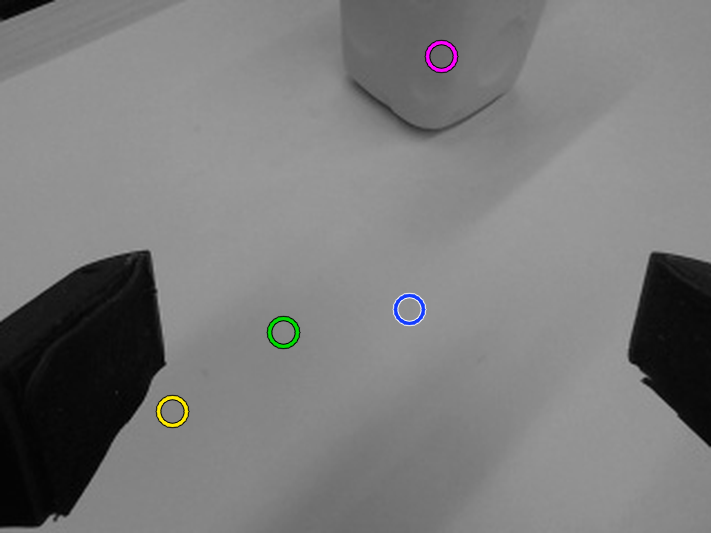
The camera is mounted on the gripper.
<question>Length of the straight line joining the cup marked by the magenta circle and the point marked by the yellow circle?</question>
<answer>19 centimeters</answer>
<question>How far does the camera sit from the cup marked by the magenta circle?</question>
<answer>21 centimeters</answer>
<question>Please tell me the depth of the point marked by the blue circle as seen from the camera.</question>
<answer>21 centimeters</answer>
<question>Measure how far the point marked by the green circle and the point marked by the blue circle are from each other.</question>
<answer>5 centimeters</answer>
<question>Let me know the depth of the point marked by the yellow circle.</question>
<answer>19 centimeters</answer>
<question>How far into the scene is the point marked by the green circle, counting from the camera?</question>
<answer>20 centimeters</answer>
